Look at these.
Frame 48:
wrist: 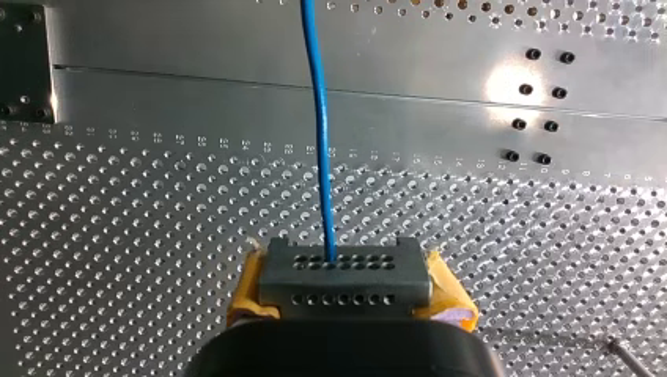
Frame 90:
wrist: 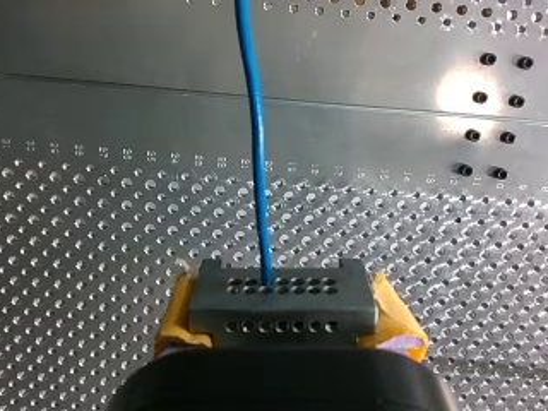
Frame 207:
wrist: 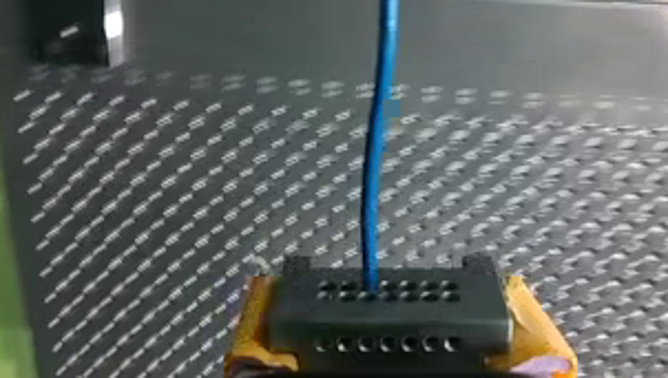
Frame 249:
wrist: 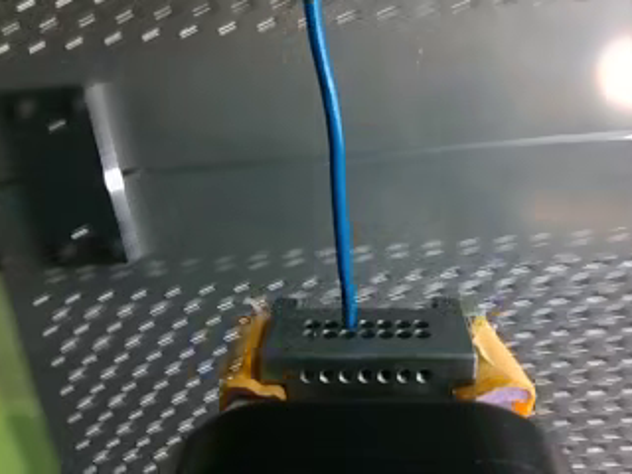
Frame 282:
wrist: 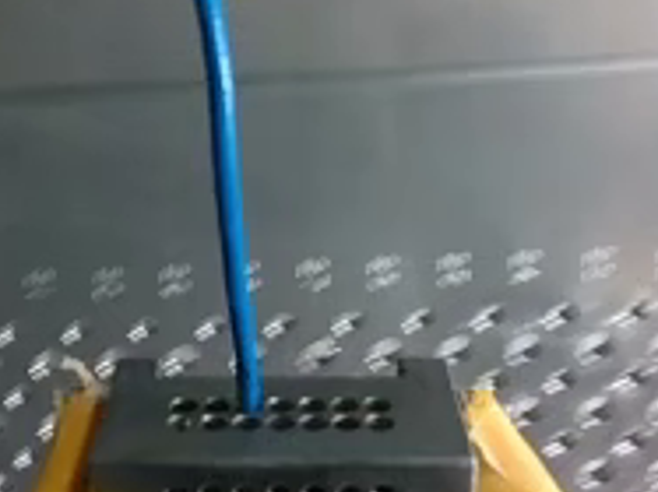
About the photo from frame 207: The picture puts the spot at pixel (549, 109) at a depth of 0.387 meters.
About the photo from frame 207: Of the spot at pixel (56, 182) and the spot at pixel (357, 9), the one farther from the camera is the spot at pixel (56, 182).
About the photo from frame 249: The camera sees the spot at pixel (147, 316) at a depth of 0.358 meters.
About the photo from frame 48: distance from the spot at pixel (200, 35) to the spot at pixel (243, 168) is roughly 0.121 meters
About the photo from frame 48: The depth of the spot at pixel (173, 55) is 0.413 meters.
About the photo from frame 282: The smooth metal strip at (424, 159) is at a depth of 0.295 meters.
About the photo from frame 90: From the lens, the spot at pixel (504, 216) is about 0.455 meters away.
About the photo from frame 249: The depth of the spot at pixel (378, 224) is 0.327 meters.
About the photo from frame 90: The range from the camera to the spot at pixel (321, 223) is 0.455 meters.
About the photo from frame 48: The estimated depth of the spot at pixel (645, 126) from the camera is 0.433 meters.
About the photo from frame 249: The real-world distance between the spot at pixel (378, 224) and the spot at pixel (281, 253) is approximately 0.057 meters.
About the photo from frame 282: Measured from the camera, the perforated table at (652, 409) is 0.314 meters away.
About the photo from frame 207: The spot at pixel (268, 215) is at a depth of 0.437 meters.
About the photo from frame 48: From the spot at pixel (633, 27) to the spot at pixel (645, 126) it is 0.090 meters.
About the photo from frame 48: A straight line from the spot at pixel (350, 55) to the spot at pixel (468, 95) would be 0.111 meters long.
